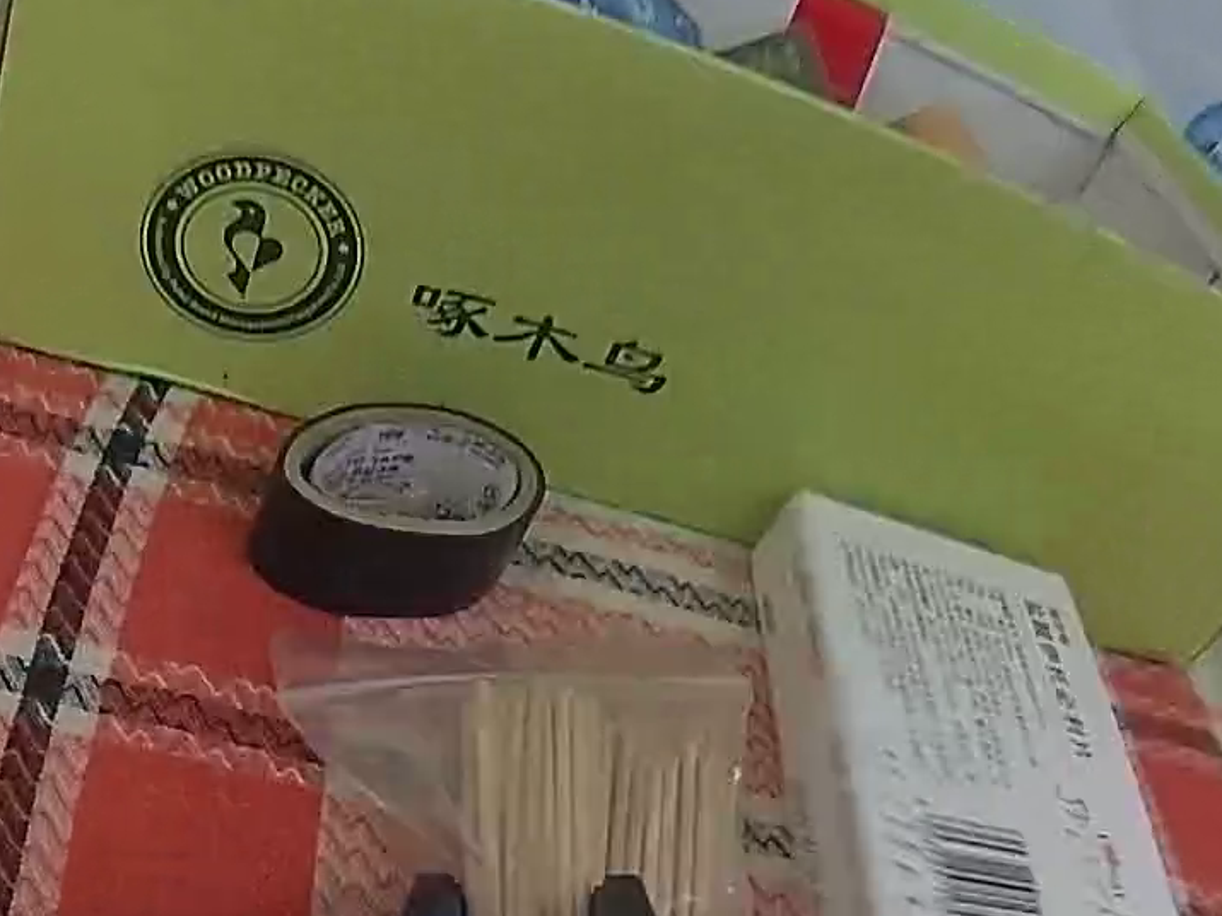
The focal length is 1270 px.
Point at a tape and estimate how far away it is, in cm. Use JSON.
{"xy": [402, 506], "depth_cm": 19.1}
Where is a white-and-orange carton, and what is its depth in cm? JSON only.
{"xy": [971, 761], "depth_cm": 18.4}
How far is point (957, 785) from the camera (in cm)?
18.0
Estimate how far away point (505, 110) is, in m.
0.18
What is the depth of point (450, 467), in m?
0.20
